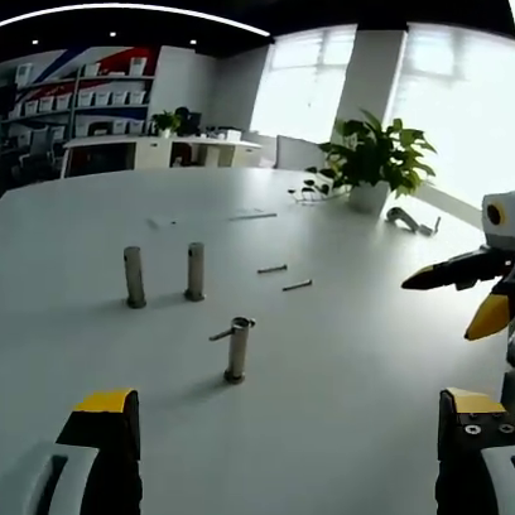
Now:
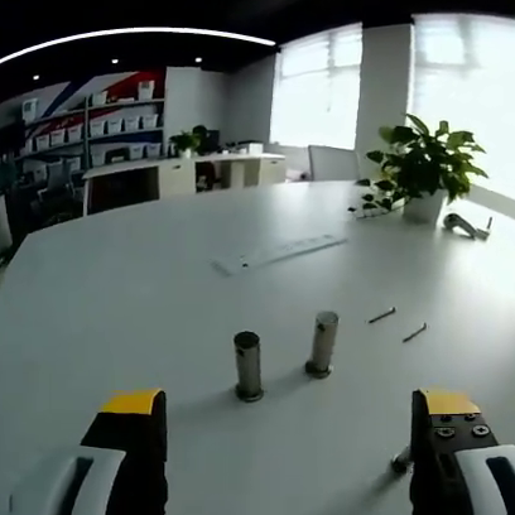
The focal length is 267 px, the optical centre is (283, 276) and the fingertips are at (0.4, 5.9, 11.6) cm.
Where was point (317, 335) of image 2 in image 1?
[190, 261]
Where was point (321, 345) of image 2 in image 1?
[194, 272]
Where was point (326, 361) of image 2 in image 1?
[198, 287]
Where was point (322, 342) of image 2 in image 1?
[195, 269]
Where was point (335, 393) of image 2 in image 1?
[203, 313]
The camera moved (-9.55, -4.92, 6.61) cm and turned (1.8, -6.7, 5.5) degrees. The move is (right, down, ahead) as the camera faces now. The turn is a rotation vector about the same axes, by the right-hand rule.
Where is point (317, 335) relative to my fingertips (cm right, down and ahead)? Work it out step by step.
Match in image 1: (190, 261)
Lens distortion: small
Without the rotation = (190, 261) rotated by (-1.8, 6.7, -5.5) degrees = (223, 277)
Parallax in x = 223 - 317 = -94 px
Pixels from centre = 223 - 283 = -60 px
Depth = (focal length × move right - pixels from centre × move ahead) / parallax = (267 × (-9.55) - (-60) × 6.61) / (-94) = (-2549.85 - (-396.6)) / (-94) = -2153.25 / (-94) = 22.9 cm
Right of the camera = (x - centre x) × depth / focal length = (317 - 283) × 22.9 / 267 = 2.9 cm
Down from the camera = (y - centre y) × depth / focal length = (335 - 276) × 22.9 / 267 = 5.1 cm
Offset = (right, down, depth) - fingertips = (2.9, 5.1, 22.9) - (0.4, 5.9, 11.6) = (2.5, -0.8, 11.3) cm
Between the fingers? no
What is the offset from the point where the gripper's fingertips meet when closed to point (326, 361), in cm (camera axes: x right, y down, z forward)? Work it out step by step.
Match in image 1: (198, 287)
Lens distortion: small
Without the rotation = (198, 287) rotated by (-1.8, 6.7, -5.5) degrees = (233, 301)
Parallax in x = 233 - 326 = -93 px
Pixels from centre = 233 - 283 = -50 px
Depth = (focal length × move right - pixels from centre × move ahead) / parallax = (267 × (-9.55) - (-50) × 6.61) / (-93) = (-2549.85 - (-330.5)) / (-93) = -2219.35 / (-93) = 23.9 cm
Right of the camera ≈ 4.0 cm
Down from the camera ≈ 8.0 cm
Offset = (right, down, depth) - fingertips = (4.0, 8.0, 23.9) - (0.4, 5.9, 11.6) = (3.6, 2.1, 12.3) cm
Between the fingers? no
